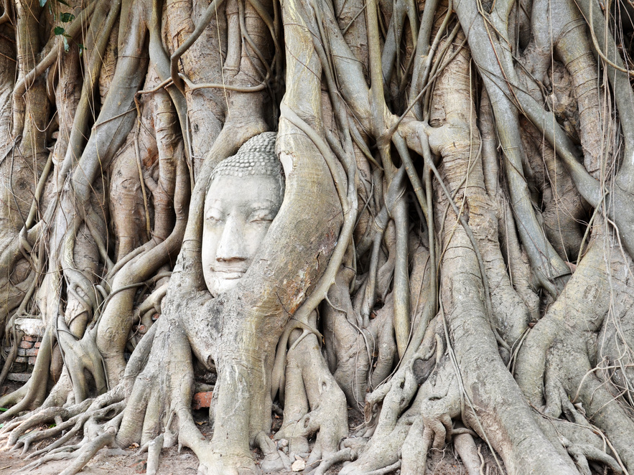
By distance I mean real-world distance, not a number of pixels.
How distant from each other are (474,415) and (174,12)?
124 inches

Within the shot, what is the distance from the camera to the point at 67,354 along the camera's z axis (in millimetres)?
3293

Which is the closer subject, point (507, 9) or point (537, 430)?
point (537, 430)

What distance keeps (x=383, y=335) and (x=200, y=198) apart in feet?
4.39

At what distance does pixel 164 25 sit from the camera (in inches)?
149

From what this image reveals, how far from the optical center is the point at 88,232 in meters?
3.85

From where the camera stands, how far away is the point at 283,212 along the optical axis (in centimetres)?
272

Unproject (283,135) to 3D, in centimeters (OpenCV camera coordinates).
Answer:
(-18, -57, 293)

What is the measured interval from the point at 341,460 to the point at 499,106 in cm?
201

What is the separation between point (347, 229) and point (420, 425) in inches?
43.7

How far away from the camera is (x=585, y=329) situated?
244 centimetres

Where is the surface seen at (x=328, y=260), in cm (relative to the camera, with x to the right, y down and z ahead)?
(6, 13, 287)

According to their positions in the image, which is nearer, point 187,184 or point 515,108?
point 515,108

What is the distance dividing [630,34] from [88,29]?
12.2 ft

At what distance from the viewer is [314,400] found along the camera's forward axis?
8.63 feet

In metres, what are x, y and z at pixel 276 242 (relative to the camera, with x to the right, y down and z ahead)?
(-0.20, 0.03, 2.66)

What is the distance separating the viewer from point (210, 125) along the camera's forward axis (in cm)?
344

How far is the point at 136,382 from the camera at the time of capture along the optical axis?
2.76 m

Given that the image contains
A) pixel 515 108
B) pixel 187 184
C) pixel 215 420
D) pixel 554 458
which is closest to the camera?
pixel 554 458

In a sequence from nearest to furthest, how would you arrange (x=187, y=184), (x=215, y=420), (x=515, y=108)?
(x=215, y=420) → (x=515, y=108) → (x=187, y=184)

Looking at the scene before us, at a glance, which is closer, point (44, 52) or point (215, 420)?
point (215, 420)

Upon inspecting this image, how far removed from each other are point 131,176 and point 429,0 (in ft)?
7.84

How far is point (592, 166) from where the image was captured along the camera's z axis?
274 cm
